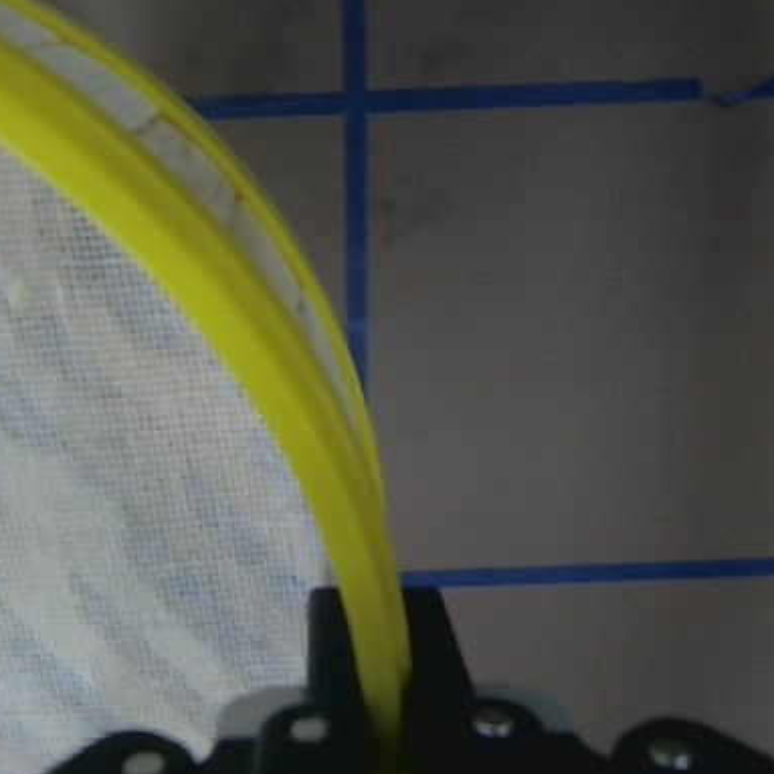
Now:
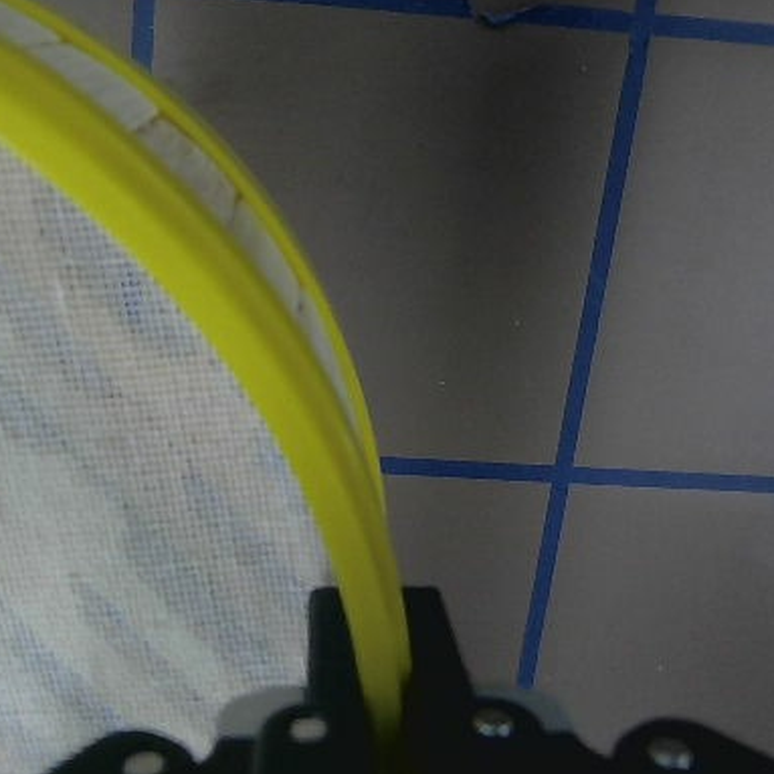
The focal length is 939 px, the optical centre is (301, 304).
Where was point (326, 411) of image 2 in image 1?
moved
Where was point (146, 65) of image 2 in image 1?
[362, 188]
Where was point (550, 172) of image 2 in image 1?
out of view
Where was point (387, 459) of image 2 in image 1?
[638, 564]
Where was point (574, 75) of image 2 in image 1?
out of view
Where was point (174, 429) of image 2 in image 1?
moved
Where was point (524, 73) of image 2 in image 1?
[763, 150]
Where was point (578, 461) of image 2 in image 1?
out of view
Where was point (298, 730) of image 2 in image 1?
on the gripper
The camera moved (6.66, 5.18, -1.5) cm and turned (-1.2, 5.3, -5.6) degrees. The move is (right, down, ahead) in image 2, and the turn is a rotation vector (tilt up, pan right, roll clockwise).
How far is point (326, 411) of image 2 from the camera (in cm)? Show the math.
Same point in image 1: it moved, so can't triangulate
Estimated depth ≈ 11.6 cm
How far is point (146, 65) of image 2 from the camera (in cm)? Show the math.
Same point in image 1: (362, 188)
Lens distortion: small
Corrected for the turn = (362, 188) rotated by (1.2, -5.3, 5.6) degrees = (287, 171)
Disparity in x = 287 - 146 = 141 px
Pixels from centre = 287 - 301 = -14 px
Depth = (focal length * move right - pixels from centre * move ahead) / disparity = (939 * 6.66 - (-14) * (-1.5)) / 141 = (6253.74 - 21) / 141 = 6232.74 / 141 = 44.2 cm
